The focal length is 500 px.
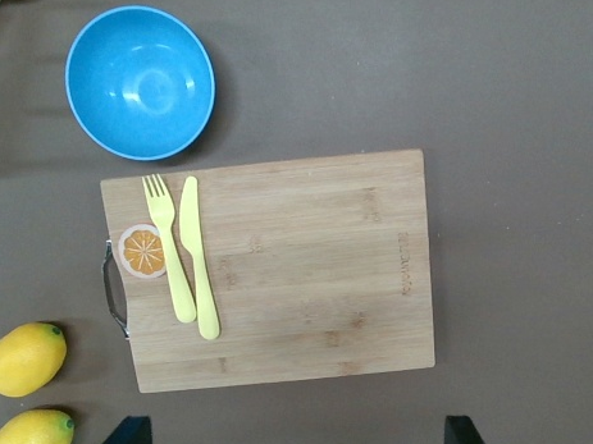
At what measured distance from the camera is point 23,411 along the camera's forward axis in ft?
1.900

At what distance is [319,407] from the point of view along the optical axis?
22.02 inches

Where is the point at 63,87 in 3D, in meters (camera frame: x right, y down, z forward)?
(-0.234, -0.135, 0.520)

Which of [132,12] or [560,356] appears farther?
[560,356]

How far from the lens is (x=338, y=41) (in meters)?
0.497

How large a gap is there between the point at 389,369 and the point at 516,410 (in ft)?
0.530

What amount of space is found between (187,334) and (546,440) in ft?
1.413

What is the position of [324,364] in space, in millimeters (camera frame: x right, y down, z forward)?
(31, 156, 536)

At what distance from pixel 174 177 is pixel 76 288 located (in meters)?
0.171

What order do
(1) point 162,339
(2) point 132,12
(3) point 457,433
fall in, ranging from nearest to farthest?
(3) point 457,433, (2) point 132,12, (1) point 162,339

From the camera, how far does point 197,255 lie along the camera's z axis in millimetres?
523

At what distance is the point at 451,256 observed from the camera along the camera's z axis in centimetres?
52.4

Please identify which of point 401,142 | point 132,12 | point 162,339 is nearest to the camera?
point 132,12

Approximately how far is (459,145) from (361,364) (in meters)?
0.255

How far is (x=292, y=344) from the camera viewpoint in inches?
21.08

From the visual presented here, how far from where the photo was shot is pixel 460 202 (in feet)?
1.688

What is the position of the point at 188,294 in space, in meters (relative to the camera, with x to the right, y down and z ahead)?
(-0.112, 0.077, 0.527)

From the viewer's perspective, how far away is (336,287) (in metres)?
0.522

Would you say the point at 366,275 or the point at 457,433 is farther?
the point at 366,275

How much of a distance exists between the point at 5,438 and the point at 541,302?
0.588 meters

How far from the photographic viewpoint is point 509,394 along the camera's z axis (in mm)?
544

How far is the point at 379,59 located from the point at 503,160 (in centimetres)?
16.5
